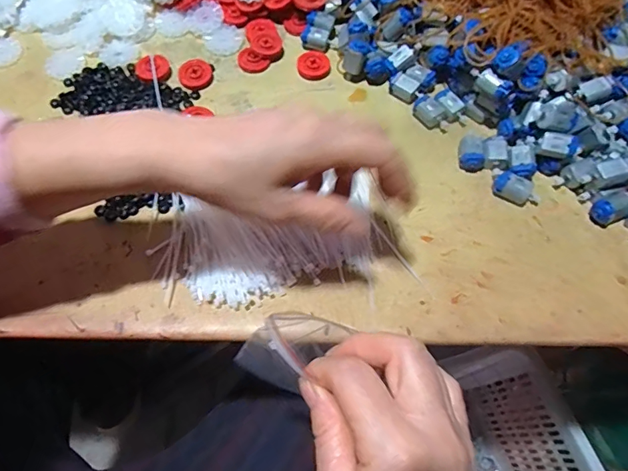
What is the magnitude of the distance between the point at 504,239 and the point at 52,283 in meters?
0.362

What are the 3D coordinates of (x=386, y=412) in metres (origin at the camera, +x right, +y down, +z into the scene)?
(0.031, 0.078, 0.198)

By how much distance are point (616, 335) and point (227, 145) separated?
30.0 centimetres

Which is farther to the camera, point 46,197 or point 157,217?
point 157,217

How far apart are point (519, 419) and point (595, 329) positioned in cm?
57.9

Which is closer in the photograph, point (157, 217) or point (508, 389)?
point (157, 217)

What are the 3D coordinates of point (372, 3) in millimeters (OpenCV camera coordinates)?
(55, -226, 437)

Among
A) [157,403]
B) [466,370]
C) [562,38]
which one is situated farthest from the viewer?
[466,370]

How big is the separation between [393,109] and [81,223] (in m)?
0.300

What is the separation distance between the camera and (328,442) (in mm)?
218

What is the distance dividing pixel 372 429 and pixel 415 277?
0.563ft

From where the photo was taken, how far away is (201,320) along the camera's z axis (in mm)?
326

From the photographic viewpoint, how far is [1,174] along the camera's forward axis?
0.708 feet

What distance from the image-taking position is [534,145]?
0.380m

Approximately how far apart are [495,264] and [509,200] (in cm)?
5.9

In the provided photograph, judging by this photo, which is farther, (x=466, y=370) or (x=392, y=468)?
(x=466, y=370)

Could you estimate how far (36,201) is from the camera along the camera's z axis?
0.231 meters

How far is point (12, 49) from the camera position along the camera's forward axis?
44.0 centimetres

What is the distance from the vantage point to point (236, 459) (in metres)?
0.459

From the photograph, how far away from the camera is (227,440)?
46.9 centimetres

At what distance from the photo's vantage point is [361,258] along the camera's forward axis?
13.77 inches

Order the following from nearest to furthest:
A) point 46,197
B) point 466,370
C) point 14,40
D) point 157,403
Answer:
point 46,197
point 14,40
point 157,403
point 466,370

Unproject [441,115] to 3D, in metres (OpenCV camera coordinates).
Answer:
(0.112, -0.107, 0.406)
